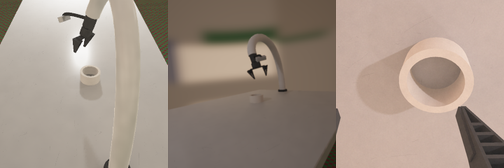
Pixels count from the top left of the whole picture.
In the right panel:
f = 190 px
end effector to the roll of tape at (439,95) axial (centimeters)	12
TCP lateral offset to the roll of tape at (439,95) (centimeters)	6 right
